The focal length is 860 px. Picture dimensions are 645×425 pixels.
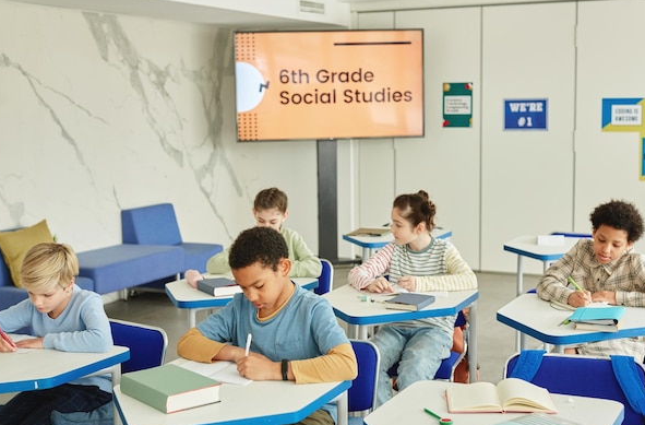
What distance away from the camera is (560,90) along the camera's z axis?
27.0 feet

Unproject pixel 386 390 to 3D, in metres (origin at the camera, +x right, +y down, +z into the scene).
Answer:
(0.29, 0.81, 3.92)

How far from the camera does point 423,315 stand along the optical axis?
3927mm

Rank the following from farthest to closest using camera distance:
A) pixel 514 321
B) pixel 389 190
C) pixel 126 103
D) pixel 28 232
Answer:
pixel 389 190 > pixel 126 103 > pixel 28 232 > pixel 514 321

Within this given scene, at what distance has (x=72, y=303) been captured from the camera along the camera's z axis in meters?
3.49

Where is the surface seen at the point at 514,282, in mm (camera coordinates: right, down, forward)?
(1845, 671, 8268)

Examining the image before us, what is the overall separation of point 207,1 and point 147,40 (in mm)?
1066

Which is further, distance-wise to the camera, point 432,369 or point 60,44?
point 60,44

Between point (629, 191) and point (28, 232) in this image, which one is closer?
point (28, 232)

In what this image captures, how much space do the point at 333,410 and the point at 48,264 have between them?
4.16 feet

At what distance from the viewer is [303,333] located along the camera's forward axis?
9.86 ft

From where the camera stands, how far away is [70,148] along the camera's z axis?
277 inches

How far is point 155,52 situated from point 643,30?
14.6 ft

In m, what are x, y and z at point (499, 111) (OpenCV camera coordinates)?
(1.74, -0.99, 8.49)

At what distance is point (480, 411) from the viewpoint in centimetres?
250

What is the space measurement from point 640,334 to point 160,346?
194 centimetres

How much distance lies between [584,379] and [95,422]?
68.1 inches

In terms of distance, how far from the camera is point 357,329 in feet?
16.7

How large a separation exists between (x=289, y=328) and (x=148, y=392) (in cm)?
59

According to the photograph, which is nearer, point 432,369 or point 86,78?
point 432,369

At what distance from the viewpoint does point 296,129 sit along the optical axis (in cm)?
845

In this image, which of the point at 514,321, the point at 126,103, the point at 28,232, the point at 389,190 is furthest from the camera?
the point at 389,190

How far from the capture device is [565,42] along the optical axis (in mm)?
8132
